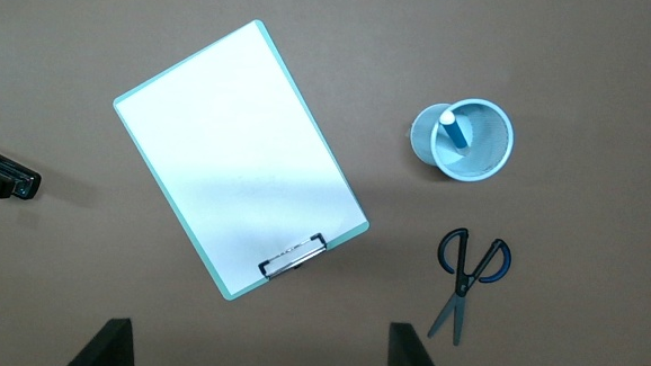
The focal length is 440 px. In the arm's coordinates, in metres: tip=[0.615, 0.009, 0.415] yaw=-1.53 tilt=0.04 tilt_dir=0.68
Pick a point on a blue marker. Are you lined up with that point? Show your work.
Blue marker: at (446, 118)
Where the gripper would land: (289, 192)
Offset right in the image ≈ 0.167 m
Offset up in the image ≈ 0.090 m
Image right, in the arm's axes = (cos(yaw), sin(yaw)) = (cos(-1.53), sin(-1.53)) = (0.041, -0.999)
Image up, in the arm's axes = (-sin(yaw), cos(yaw)) = (0.999, 0.041)
Move = offset right * image right + offset up * image up = 0.167 * (0.041, -0.999) + 0.090 * (0.999, 0.041) = (0.097, -0.163) m
Target = tip + move = (0.615, 0.009) + (0.097, -0.163) = (0.712, -0.154) m
Length of the move = sqrt(0.097^2 + (-0.163)^2) = 0.190 m
Lined up (within 0.02 m)? 0.190 >= 0.02, so no
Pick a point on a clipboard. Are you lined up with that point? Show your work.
Clipboard: at (221, 126)
Where the gripper would land: (289, 192)
Offset right in the image ≈ -0.089 m
Offset up in the image ≈ 0.087 m
Image right, in the arm's axes = (cos(yaw), sin(yaw)) = (cos(-1.53), sin(-1.53)) = (0.041, -0.999)
Image up, in the arm's axes = (-sin(yaw), cos(yaw)) = (0.999, 0.041)
Move = offset right * image right + offset up * image up = -0.089 * (0.041, -0.999) + 0.087 * (0.999, 0.041) = (0.083, 0.092) m
Target = tip + move = (0.615, 0.009) + (0.083, 0.092) = (0.698, 0.101) m
Length of the move = sqrt(0.083^2 + 0.092^2) = 0.124 m
Lined up (within 0.02 m)? 0.124 >= 0.02, so no
